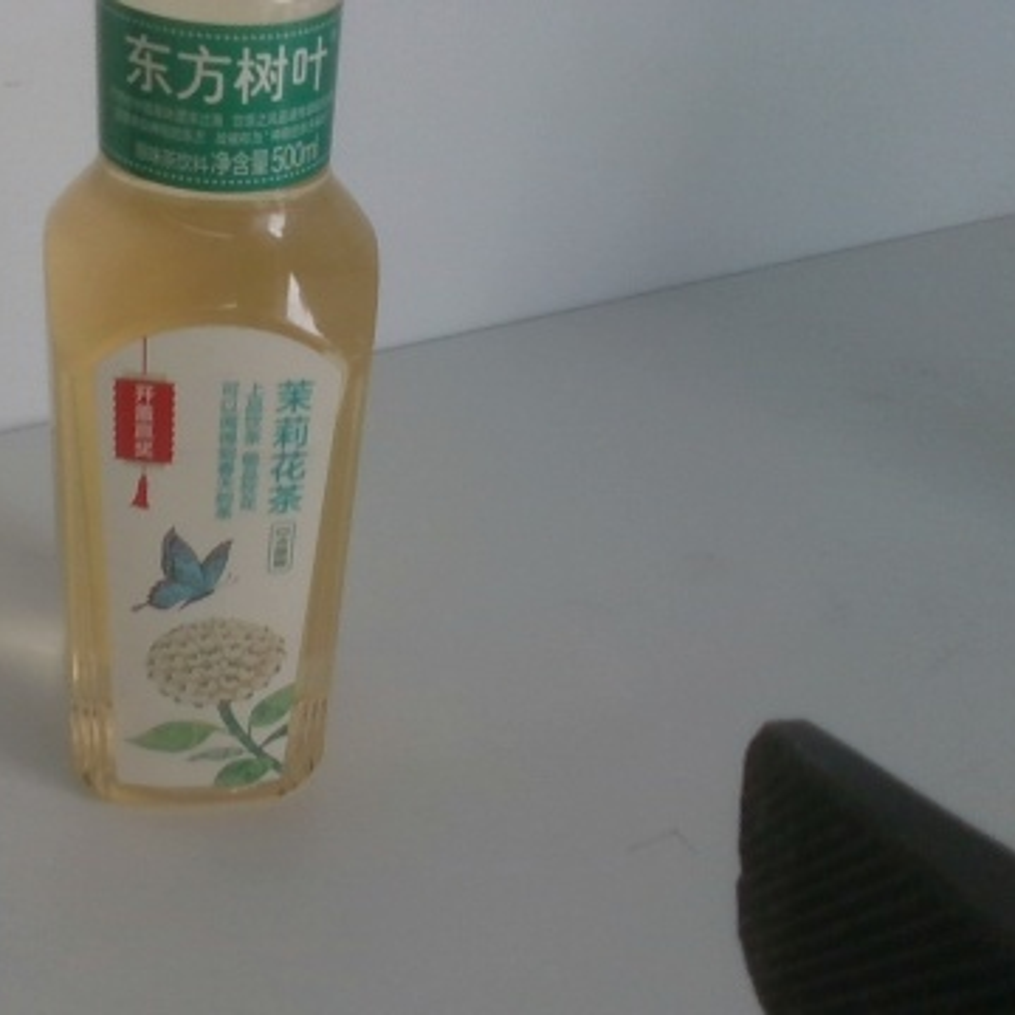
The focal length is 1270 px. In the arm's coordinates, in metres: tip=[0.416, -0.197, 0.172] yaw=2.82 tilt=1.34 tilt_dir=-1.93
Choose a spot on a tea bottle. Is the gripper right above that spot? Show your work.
Tea bottle: at (212, 483)
Where the gripper would land: below the image
Offset right in the image ≈ -0.020 m
Offset up in the image ≈ 0.109 m
Image right, in the arm's axes = (cos(yaw), sin(yaw)) = (cos(2.82), sin(2.82)) = (-0.949, 0.316)
Image up, in the arm's axes = (-sin(yaw), cos(yaw)) = (-0.316, -0.949)
Move = offset right * image right + offset up * image up = -0.020 * (-0.949, 0.316) + 0.109 * (-0.316, -0.949) = (-0.015, -0.110) m
New position = tip + move = (0.416, -0.197) + (-0.015, -0.110) = (0.401, -0.307) m
Distance to move = sqrt((-0.015)^2 + (-0.110)^2) = 0.111 m
Lined up (within 0.02 m)? 0.111 >= 0.02, so no
